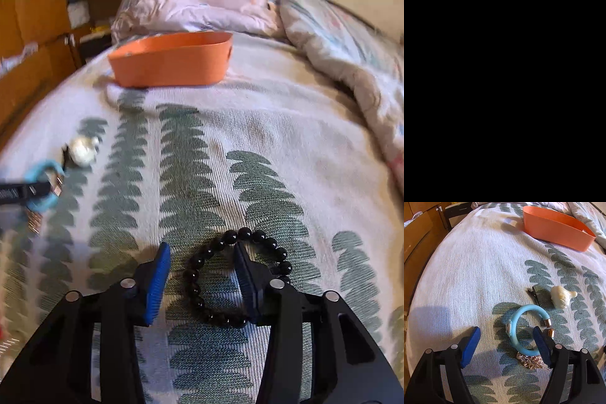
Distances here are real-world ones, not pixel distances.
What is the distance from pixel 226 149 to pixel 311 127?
0.115 m

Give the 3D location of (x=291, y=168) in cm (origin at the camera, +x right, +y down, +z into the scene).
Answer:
(8.9, -3.3, 17.5)

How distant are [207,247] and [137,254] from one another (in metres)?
0.051

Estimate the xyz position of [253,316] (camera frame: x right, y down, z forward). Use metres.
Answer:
(0.021, 0.048, 0.068)

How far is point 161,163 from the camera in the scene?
0.576 feet

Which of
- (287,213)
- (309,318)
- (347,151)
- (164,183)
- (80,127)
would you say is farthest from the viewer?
(80,127)

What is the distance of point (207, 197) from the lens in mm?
146

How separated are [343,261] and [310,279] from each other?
3.7 centimetres

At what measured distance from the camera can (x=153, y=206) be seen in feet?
0.493

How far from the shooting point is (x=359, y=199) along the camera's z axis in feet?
0.495

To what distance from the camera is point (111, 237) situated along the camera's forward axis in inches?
5.36

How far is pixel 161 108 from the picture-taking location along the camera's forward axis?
197 millimetres

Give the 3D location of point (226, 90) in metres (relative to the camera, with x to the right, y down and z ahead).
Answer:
(0.034, -0.157, 0.238)

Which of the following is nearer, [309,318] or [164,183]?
[309,318]

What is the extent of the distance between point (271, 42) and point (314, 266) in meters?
0.636

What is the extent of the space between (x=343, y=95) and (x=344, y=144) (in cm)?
16.9

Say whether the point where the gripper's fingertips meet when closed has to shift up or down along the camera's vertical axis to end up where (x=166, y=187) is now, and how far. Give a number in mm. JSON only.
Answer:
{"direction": "up", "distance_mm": 48}

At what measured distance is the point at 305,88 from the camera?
9.76 inches

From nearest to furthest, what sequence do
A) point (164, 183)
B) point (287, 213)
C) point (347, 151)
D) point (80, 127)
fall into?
point (287, 213)
point (164, 183)
point (347, 151)
point (80, 127)

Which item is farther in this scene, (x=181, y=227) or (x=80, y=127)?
(x=80, y=127)

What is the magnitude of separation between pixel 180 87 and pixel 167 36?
156 millimetres

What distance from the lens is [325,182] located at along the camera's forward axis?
164 millimetres

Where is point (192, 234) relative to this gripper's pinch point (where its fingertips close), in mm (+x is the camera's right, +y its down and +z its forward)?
(-7, -13, 2)

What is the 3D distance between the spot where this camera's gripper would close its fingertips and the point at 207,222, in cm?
2.1

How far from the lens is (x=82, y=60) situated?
95.7 cm

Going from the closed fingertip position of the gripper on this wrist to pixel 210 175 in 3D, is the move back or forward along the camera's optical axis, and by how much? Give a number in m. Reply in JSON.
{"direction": "forward", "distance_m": 0.029}

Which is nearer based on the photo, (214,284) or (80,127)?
(214,284)
